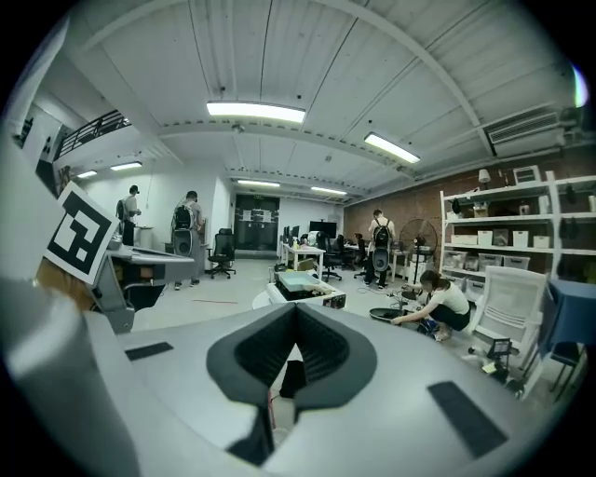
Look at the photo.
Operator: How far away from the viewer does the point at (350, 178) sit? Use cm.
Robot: About 394.6 centimeters from the camera.
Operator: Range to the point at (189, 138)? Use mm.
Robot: 1982 millimeters or so.
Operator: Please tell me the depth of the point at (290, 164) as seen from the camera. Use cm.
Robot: Looks like 336.3 centimeters.
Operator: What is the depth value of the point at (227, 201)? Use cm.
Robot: The point at (227, 201) sits about 404.5 centimeters away.
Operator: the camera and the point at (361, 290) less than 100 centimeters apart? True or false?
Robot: false
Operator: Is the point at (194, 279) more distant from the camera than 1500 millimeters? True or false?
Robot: true
